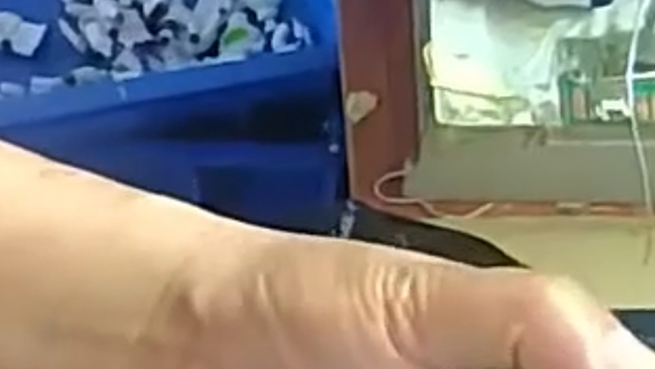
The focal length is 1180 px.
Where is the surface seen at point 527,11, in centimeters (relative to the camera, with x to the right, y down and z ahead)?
(5.5, -4.8, 32.8)

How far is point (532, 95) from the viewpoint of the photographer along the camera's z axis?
12.49 inches

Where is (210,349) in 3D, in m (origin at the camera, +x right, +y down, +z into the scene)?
(-0.026, 0.037, 0.265)

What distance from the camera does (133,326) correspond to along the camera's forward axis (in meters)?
0.274

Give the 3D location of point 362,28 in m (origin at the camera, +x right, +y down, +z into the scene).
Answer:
(0.012, -0.053, 0.401)

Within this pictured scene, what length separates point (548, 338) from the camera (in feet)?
0.739

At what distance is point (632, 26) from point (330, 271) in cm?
12.7

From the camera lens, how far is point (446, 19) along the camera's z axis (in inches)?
12.94

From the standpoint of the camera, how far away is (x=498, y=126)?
31.6 cm

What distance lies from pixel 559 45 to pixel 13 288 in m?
0.158

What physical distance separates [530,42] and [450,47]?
2.2 cm

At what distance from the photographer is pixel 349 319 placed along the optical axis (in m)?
0.243

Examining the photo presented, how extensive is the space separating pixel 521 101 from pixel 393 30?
0.088 meters

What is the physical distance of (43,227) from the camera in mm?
277

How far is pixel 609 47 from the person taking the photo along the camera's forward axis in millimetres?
322

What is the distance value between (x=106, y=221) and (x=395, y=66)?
138 mm

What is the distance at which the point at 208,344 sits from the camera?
0.265 metres

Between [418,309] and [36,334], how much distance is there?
0.098 metres
